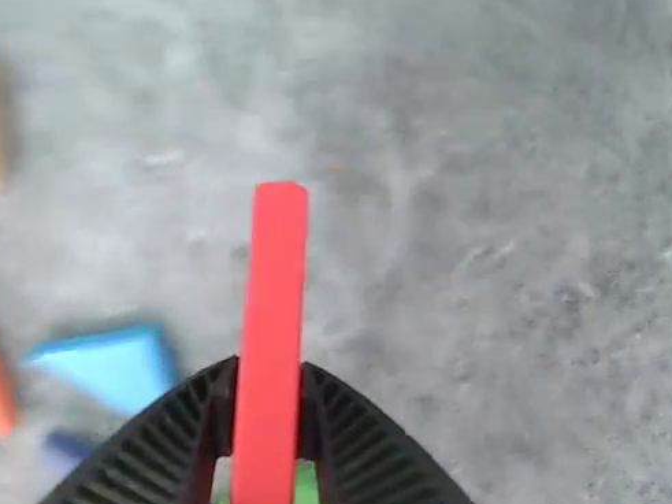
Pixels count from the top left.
Let me know the depth of the surface at column 522, row 260. Use cm. Digits only.
16.5
camera to the surface at column 613, row 262 distance pls
Use cm. Digits only.
16.6
Need depth of the surface at column 505, row 32 from the camera. Use cm. Digits only.
14.5
